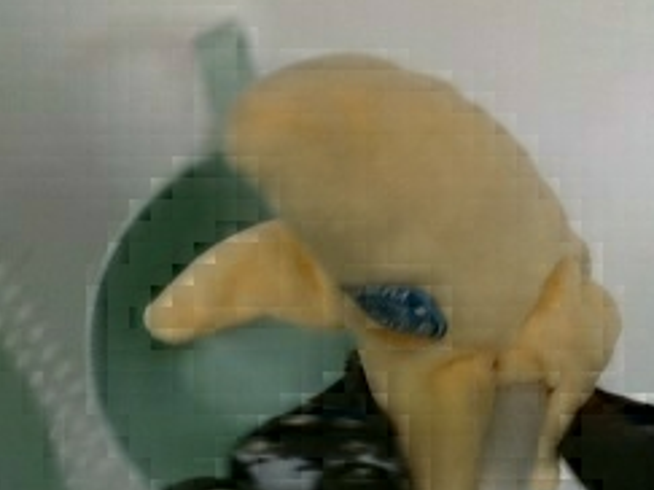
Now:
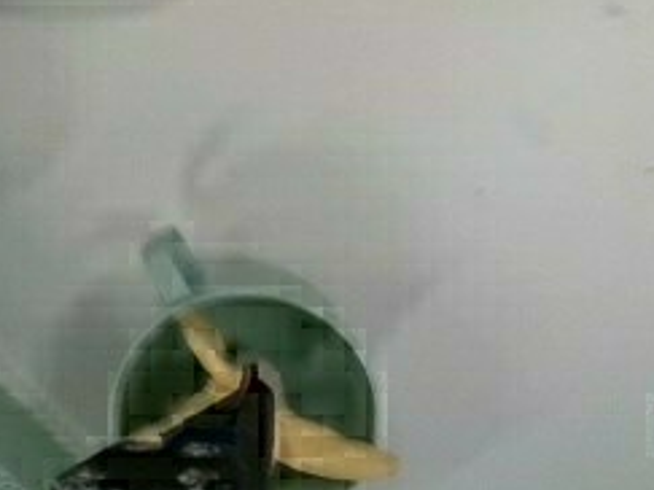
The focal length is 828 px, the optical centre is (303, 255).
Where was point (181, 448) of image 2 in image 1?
on the gripper
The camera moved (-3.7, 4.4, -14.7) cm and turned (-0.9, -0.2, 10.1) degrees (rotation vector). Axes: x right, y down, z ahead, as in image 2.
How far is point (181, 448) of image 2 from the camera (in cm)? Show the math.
Same point in image 1: it moves with the camera, so can't triangulate
Depth ≈ 12.3 cm
